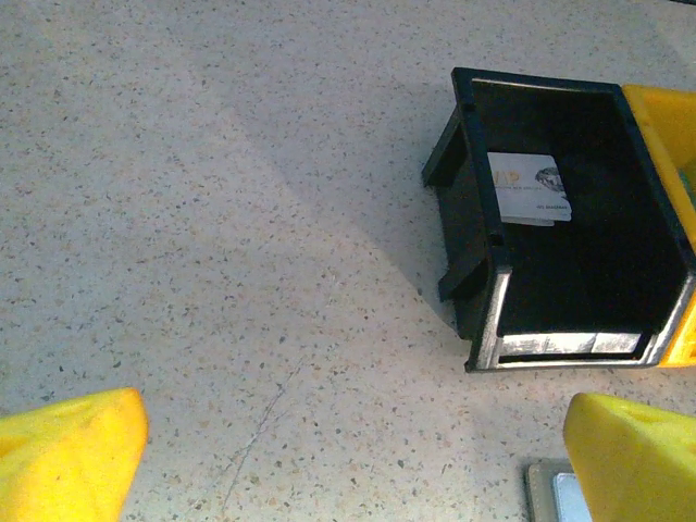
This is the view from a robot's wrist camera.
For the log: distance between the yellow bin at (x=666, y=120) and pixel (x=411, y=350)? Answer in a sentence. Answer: distance from the yellow bin at (x=666, y=120) to pixel (x=411, y=350) is roughly 24.8 centimetres
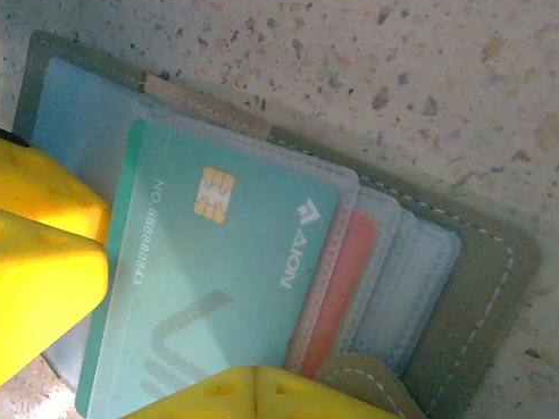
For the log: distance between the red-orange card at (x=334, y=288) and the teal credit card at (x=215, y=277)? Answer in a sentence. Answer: distance from the red-orange card at (x=334, y=288) to the teal credit card at (x=215, y=277) is roughly 2.7 centimetres
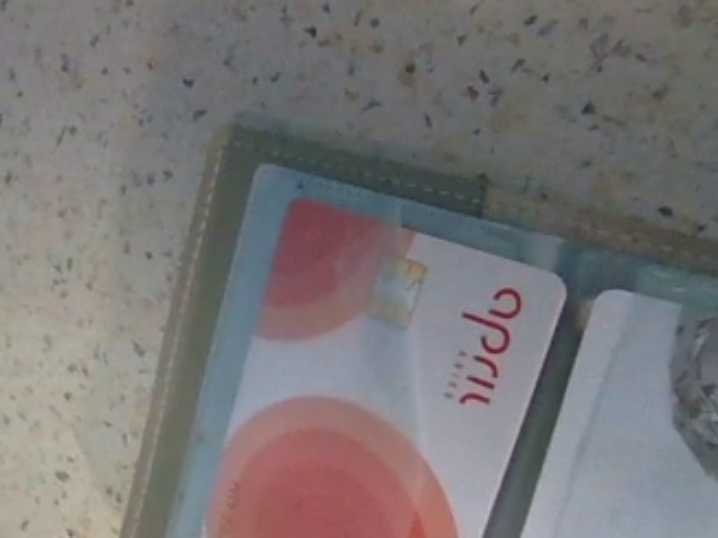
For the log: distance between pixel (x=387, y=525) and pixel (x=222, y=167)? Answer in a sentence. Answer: distance from pixel (x=387, y=525) to pixel (x=222, y=167) is roughly 8.0 centimetres
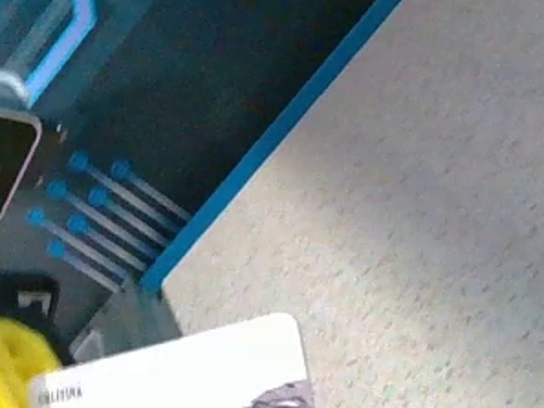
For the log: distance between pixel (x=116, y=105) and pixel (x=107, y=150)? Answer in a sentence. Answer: distance from pixel (x=116, y=105) to pixel (x=107, y=150) is roughly 4.8 centimetres
